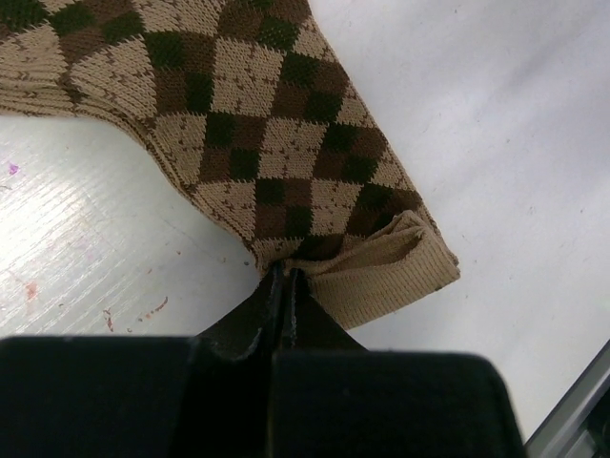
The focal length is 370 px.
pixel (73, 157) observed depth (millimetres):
128
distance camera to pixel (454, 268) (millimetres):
135
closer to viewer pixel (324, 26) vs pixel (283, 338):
pixel (283, 338)
